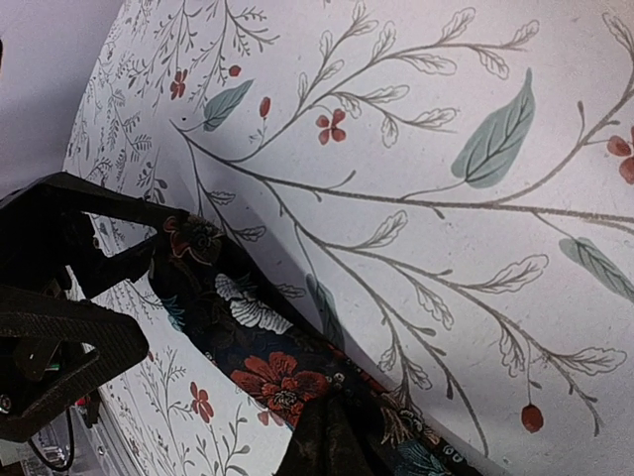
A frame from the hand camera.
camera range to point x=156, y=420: 17.0 cm
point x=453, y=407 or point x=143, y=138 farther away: Point x=143, y=138
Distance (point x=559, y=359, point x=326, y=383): 6.3 cm
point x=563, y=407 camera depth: 6.1 cm
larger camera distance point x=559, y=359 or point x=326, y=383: Point x=326, y=383
